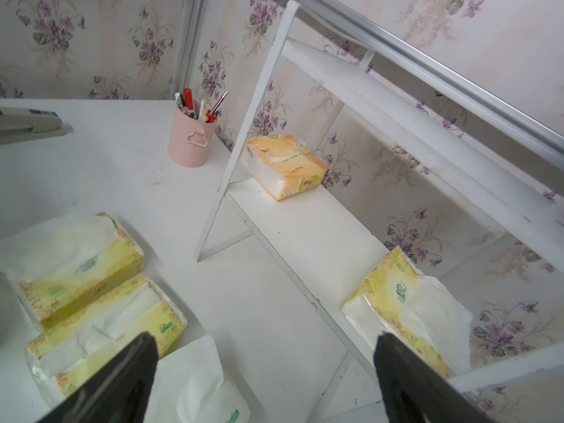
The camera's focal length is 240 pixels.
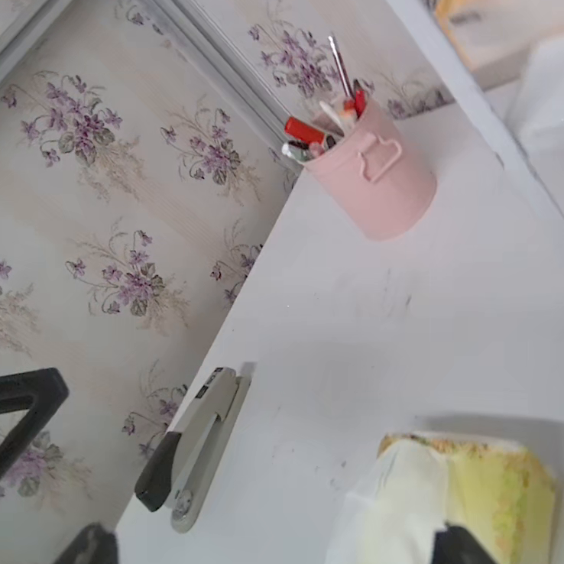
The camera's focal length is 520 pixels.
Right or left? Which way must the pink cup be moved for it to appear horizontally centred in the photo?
Left.
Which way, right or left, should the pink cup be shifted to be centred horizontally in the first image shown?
Right.
